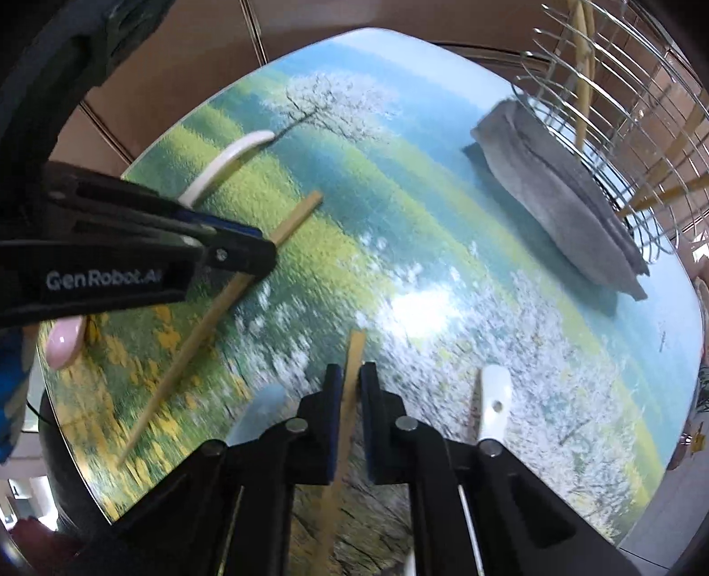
For the point at (383,161) and the chopstick at pixel (185,350), which is farther from the camera?
point at (383,161)
Estimate the camera's range to the point at (440,74). [centimeters] No need to be exact.
20
Check if the point at (416,266) is closer to camera than the point at (259,175).
yes
